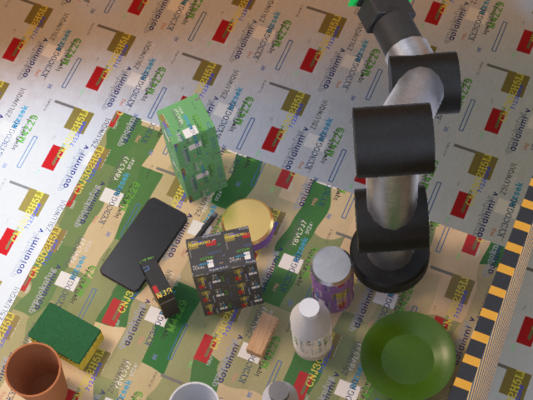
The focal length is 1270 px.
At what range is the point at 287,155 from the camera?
10.154 feet

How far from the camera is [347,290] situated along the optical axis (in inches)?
77.01

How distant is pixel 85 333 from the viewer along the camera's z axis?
1.998 m

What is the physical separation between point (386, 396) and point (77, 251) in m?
0.563

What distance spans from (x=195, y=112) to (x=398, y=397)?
53.5 cm

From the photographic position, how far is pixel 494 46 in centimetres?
319.0

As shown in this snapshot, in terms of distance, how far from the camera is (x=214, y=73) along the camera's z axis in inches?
126.39

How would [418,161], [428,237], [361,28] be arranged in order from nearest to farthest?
[418,161]
[428,237]
[361,28]

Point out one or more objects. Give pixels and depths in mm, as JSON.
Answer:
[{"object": "can", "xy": [251, 217], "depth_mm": 2066}, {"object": "plate", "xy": [408, 356], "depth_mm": 1979}]

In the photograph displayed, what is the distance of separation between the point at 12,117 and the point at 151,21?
1.435 ft

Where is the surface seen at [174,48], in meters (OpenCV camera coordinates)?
(-0.235, -0.386, 3.251)

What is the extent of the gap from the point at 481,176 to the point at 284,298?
1.128 meters

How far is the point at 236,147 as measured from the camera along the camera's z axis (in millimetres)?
3115

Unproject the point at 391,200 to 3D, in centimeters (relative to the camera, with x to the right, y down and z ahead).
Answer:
(17.8, 0.1, 180.9)

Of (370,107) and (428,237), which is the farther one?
(428,237)

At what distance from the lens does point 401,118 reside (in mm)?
1706

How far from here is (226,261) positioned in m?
1.895

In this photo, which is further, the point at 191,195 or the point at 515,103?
the point at 515,103
